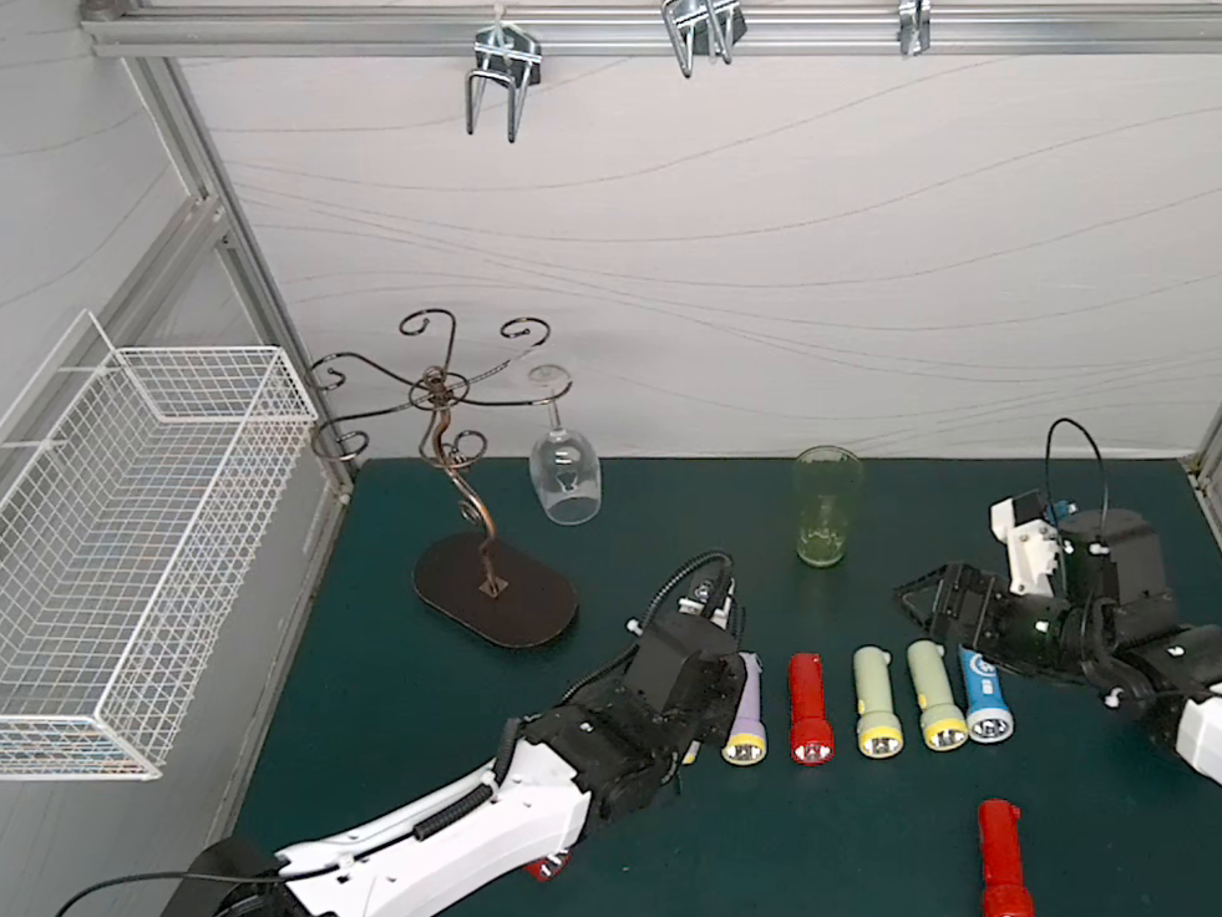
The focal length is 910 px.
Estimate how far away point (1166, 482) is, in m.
1.24
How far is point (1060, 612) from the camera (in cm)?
70.3
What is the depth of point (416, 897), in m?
0.48
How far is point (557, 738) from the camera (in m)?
0.61
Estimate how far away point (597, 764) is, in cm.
59.2
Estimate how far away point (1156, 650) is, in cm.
60.3
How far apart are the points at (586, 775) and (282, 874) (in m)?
0.18
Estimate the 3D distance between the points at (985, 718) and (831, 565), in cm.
27.7
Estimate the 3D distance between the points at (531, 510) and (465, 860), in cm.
50.7
